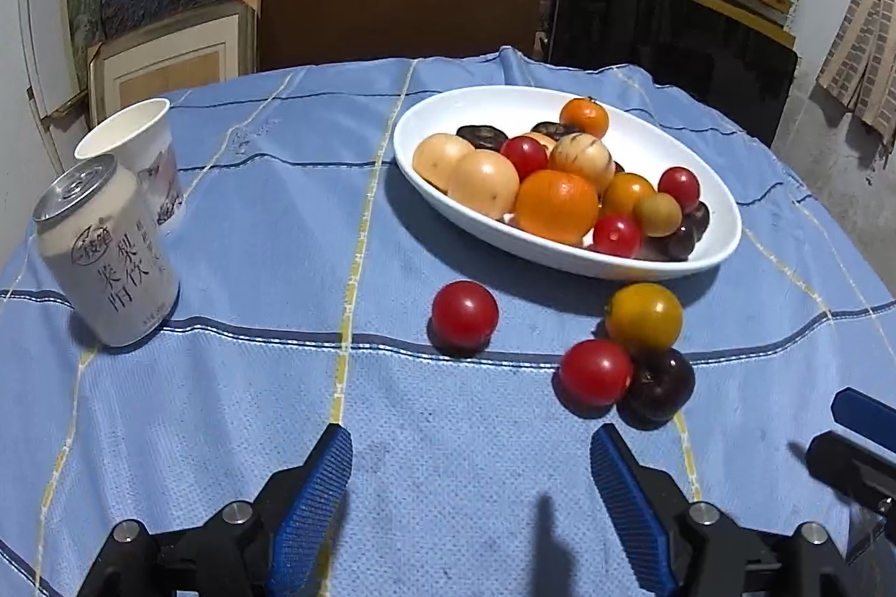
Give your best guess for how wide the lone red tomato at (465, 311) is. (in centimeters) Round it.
Approx. 3 cm
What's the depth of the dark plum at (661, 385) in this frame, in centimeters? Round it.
Approx. 16 cm
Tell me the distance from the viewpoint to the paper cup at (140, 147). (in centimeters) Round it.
Approx. 17 cm
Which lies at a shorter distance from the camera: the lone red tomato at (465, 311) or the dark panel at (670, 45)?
The lone red tomato
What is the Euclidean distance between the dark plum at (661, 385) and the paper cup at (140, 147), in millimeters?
Approx. 304 mm
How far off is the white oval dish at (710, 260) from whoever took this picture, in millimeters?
Approx. 198 mm
